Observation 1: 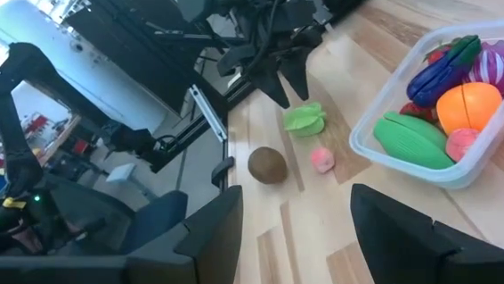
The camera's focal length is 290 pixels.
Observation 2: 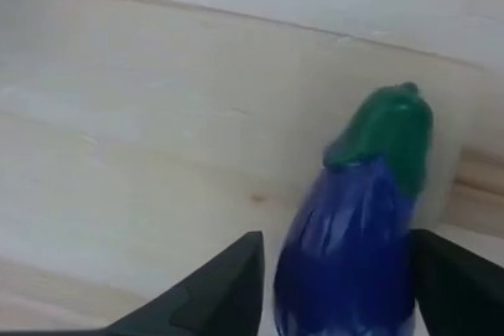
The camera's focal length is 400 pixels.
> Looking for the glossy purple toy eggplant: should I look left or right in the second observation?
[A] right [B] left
[A]
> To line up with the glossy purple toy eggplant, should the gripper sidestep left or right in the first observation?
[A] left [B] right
[B]
